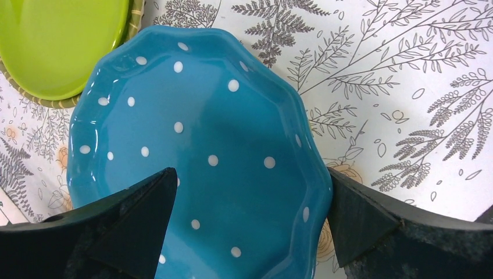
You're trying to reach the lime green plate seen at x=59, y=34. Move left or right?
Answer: From what I can see, left.
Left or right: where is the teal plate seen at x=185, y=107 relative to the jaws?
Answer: Looks like left.
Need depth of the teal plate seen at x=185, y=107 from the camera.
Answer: About 16.7 centimeters.
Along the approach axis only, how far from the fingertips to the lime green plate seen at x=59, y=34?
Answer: About 12.4 centimeters along the axis.
